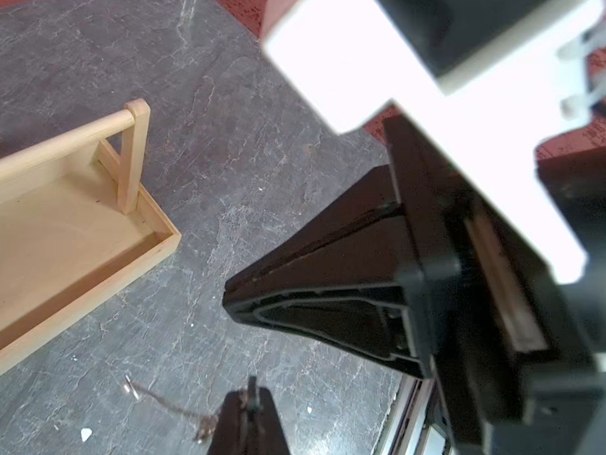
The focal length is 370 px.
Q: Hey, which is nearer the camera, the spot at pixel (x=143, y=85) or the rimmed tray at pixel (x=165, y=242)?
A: The rimmed tray at pixel (x=165, y=242)
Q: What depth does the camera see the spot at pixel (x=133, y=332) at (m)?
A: 0.356 meters
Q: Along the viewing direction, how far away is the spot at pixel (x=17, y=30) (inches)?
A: 17.4 inches
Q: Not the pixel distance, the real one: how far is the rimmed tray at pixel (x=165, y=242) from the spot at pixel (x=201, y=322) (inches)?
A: 3.5 inches
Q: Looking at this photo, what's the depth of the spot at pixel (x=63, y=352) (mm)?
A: 319 millimeters
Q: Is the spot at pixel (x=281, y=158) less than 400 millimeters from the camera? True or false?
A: False
